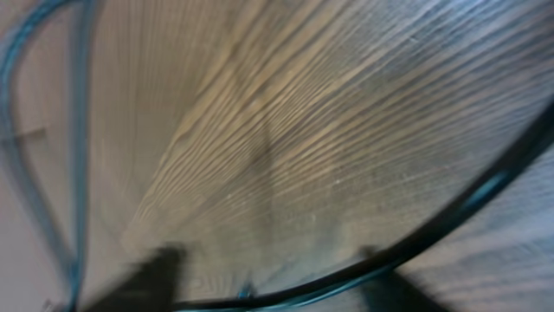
the surface at (170, 89) depth: 25.4 centimeters
sensor-to-surface at (377, 92) distance: 13.5 centimeters
depth reading for the surface at (349, 265): 20.5 centimeters
range the surface at (464, 188) to the surface at (319, 84): 8.7 centimeters
spatial distance the surface at (377, 92) to the surface at (349, 265): 13.1 centimeters
camera range to the surface at (319, 84): 15.4 centimeters
